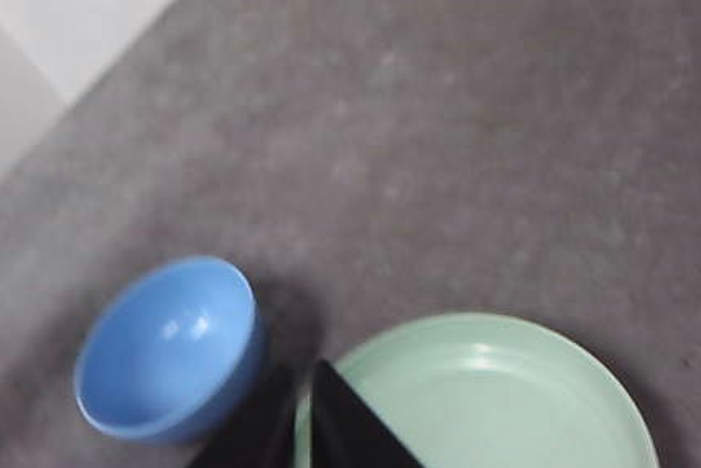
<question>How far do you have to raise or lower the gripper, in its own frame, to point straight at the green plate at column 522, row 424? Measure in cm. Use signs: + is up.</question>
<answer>-18.5</answer>
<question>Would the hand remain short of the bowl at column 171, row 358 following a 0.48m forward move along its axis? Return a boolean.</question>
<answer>false</answer>
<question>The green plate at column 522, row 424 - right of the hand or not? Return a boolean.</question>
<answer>true</answer>
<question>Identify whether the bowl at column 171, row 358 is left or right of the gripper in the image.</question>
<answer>left</answer>
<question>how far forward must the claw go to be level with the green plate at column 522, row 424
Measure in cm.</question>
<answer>23.3</answer>
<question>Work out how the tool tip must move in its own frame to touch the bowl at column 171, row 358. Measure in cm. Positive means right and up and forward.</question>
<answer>[-9.4, -22.9, 36.7]</answer>
